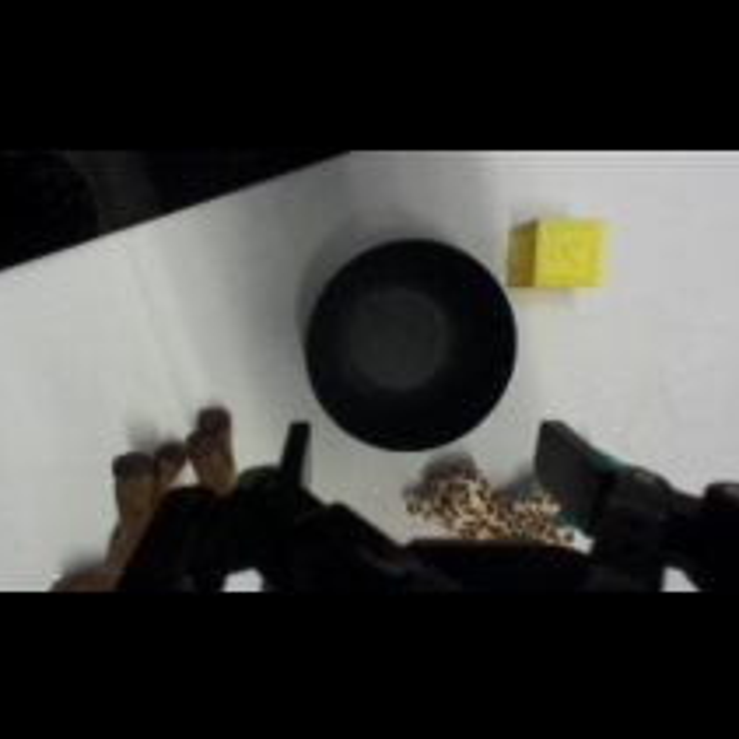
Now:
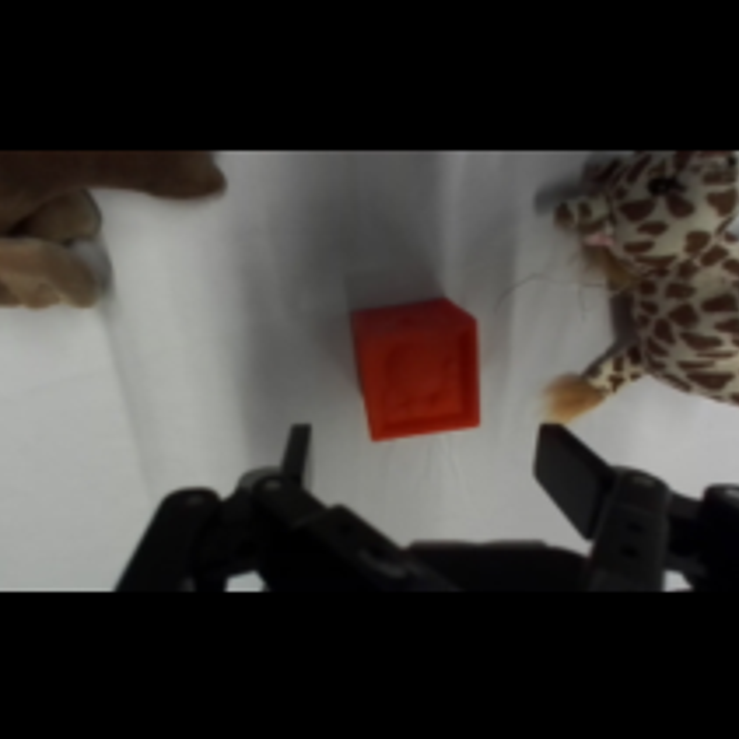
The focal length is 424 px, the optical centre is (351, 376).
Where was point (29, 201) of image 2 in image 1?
hidden
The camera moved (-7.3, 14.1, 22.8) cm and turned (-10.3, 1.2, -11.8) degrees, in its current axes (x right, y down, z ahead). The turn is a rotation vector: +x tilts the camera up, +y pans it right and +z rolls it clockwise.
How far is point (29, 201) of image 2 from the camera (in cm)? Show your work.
Match in image 1: hidden, so can't triangulate
Depth ≈ 18.3 cm
